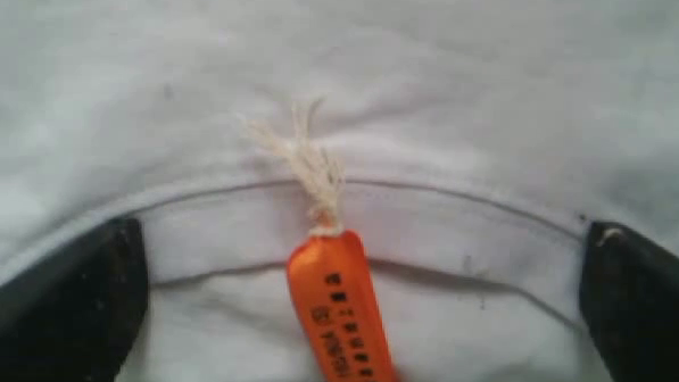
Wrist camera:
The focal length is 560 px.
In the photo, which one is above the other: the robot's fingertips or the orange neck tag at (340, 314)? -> the robot's fingertips
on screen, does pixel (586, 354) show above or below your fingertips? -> below
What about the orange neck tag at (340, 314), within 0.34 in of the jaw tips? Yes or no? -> no
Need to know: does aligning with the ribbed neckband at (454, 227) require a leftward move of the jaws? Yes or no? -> no
